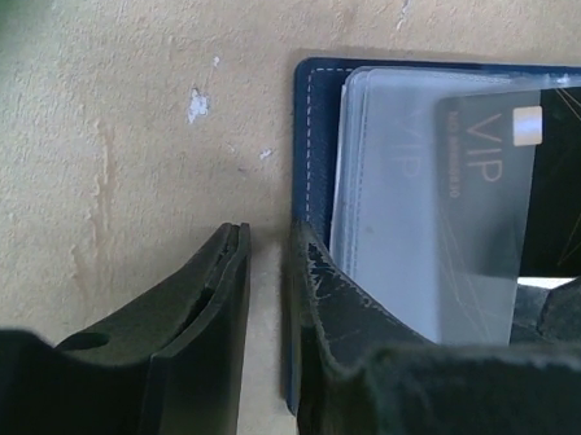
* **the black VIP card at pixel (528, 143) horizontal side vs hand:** right
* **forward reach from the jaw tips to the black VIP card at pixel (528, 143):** 2.6 cm
